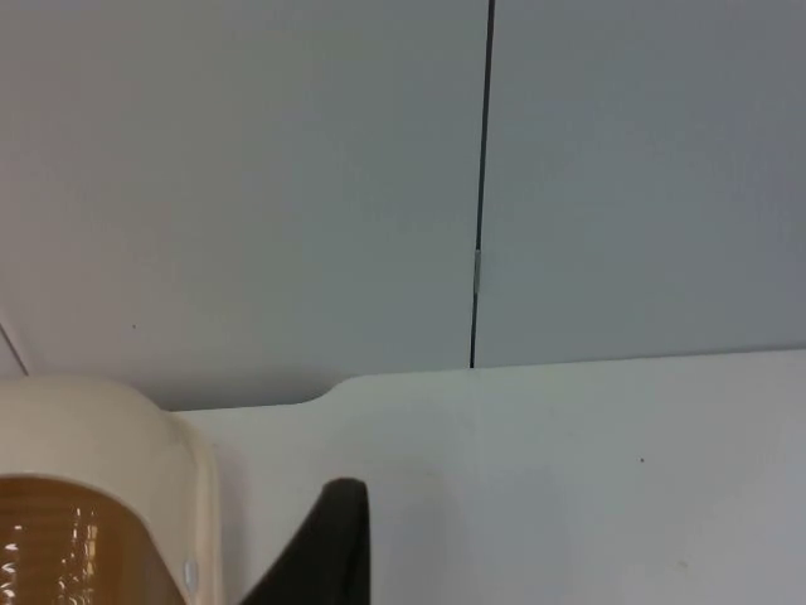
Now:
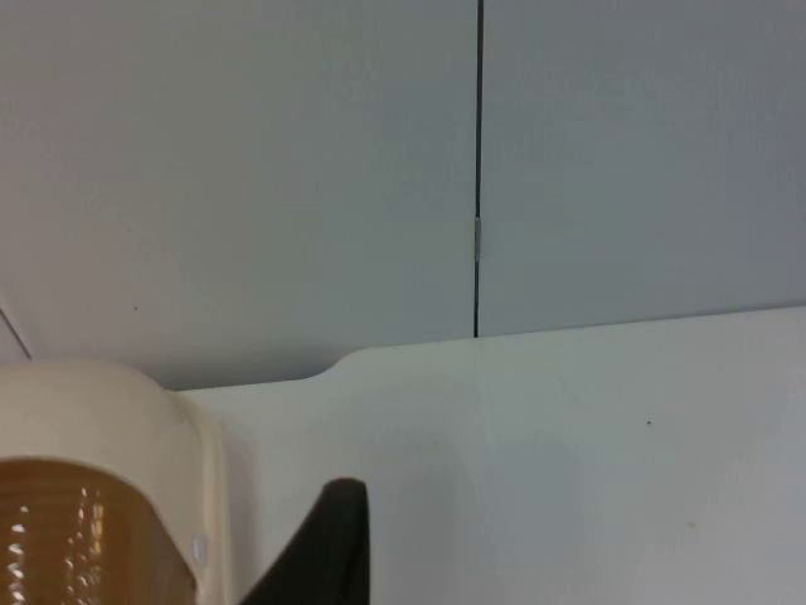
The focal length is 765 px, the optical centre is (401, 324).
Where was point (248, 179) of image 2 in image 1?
out of view
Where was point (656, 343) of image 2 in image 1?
out of view
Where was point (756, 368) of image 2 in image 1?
out of view
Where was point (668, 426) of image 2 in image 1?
out of view
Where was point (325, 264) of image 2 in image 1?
out of view
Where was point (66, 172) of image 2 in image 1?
out of view
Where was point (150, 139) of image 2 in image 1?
out of view
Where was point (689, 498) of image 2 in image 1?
out of view
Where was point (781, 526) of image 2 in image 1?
out of view
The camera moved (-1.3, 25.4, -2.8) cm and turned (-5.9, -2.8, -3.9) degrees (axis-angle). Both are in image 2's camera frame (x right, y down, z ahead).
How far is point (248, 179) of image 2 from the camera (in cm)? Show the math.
Same point in image 1: out of view, so can't triangulate
Depth by eye ≈ 41.7 cm
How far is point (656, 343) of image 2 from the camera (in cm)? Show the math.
Same point in image 1: out of view, so can't triangulate
Depth by eye ≈ 50.4 cm
